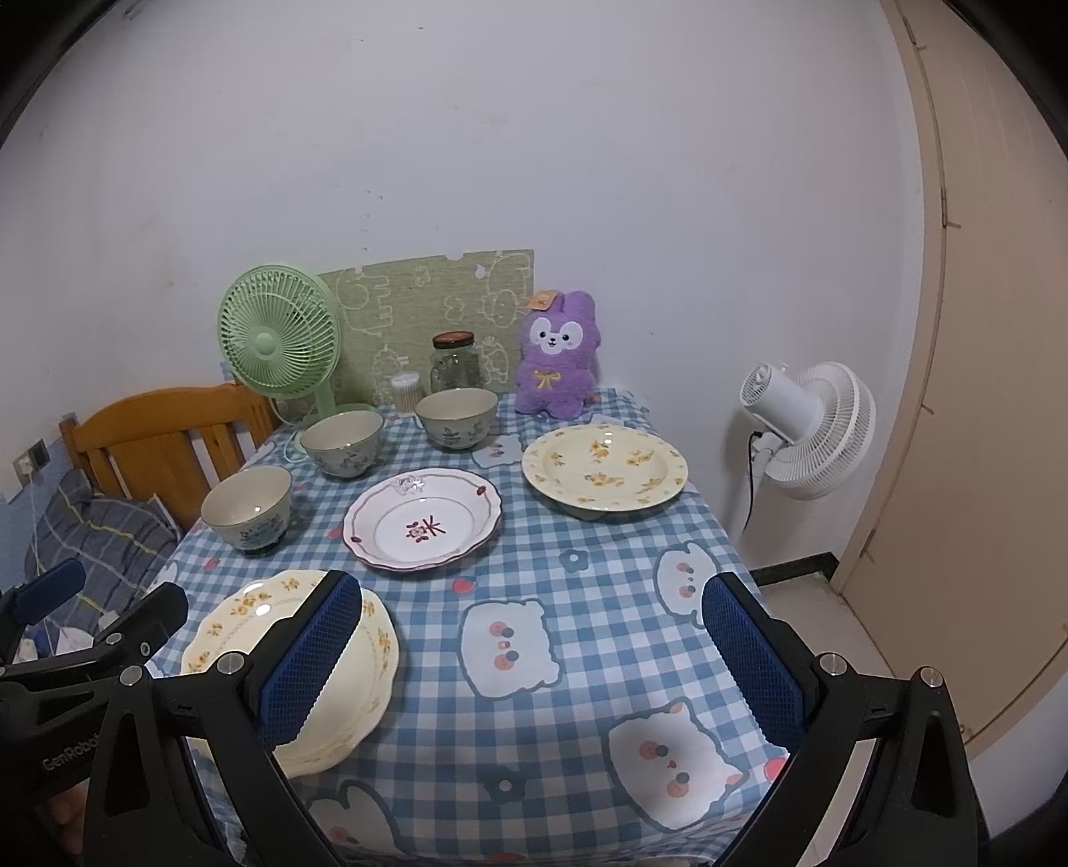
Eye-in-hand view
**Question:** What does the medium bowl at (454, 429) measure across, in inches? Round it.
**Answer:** Approx. 4 inches.

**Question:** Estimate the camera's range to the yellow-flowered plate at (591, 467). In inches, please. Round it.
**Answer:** Approx. 21 inches.

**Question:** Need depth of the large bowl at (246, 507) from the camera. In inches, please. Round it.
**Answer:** Approx. 17 inches.

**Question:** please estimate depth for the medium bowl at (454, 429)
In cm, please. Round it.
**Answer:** Approx. 55 centimeters.

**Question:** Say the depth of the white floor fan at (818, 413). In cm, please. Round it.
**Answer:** Approx. 63 centimeters.

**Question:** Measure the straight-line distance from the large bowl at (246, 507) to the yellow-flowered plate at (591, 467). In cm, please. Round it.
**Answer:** Approx. 45 centimeters.

